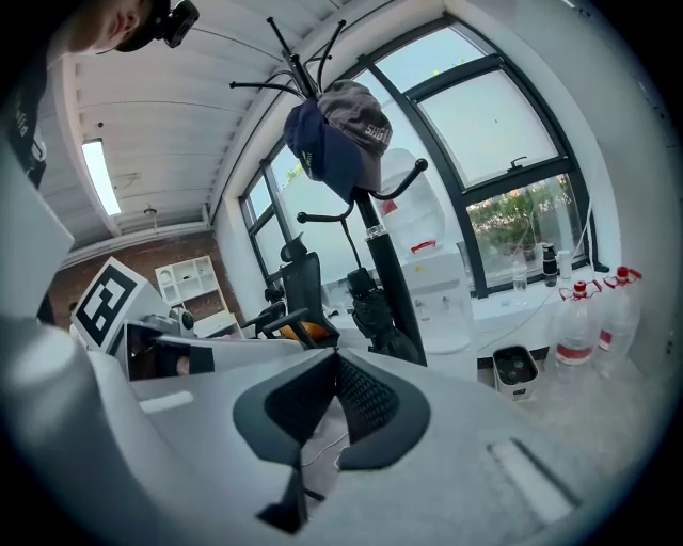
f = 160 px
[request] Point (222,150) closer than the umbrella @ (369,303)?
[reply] no
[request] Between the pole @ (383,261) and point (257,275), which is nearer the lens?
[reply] the pole @ (383,261)
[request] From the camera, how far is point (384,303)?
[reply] roughly 29.4 cm
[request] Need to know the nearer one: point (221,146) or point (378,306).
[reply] point (378,306)
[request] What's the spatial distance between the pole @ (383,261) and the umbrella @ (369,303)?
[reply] roughly 8.4 cm
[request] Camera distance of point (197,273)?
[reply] roughly 229.9 cm
